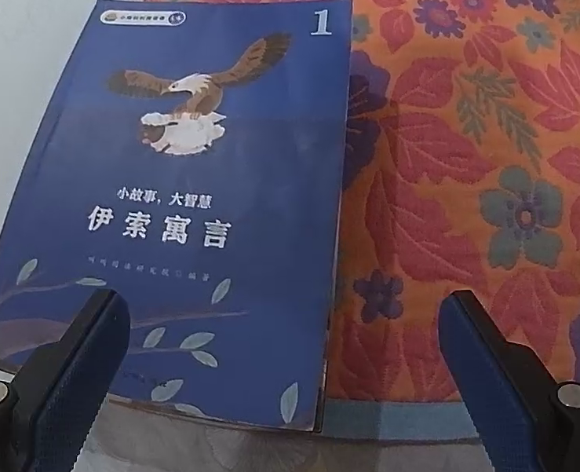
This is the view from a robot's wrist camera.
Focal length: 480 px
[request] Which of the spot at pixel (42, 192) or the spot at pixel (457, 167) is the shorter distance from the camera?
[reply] the spot at pixel (42, 192)
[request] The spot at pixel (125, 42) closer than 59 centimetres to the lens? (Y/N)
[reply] Y
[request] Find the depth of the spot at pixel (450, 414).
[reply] 22.7 centimetres
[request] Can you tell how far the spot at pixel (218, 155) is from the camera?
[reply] 22.4 centimetres
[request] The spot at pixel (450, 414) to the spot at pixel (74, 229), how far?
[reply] 20.7 centimetres
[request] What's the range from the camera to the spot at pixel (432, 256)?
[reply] 25.7 centimetres
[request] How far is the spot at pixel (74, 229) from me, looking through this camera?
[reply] 21.4 centimetres
